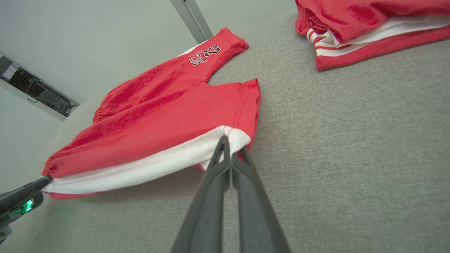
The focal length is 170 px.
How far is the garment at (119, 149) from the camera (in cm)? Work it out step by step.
True size ≈ 32.3 cm
Edges: (44, 191), (243, 82)
Apparent size = √((243 - 44)² + (191 - 82)²) = 227 px
Depth = focal length × true size / apparent size = 170 × 32.3 / 227 = 24.2 cm
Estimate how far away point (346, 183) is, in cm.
13.2
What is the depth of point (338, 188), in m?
0.13
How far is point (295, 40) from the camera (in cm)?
24.8
